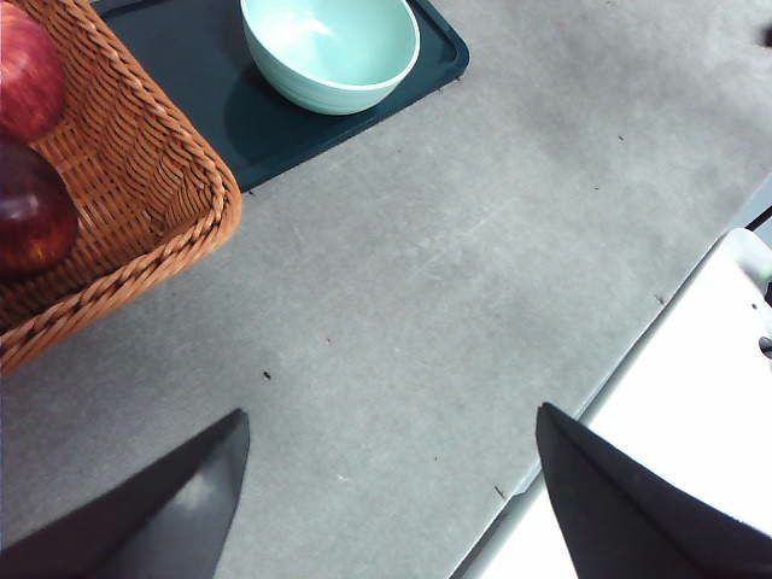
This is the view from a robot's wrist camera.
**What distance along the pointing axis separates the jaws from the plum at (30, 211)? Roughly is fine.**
About 14 centimeters.

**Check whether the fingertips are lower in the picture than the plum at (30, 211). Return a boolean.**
True.

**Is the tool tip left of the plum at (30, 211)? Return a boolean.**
false

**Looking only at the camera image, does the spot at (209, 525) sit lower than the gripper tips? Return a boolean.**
True.

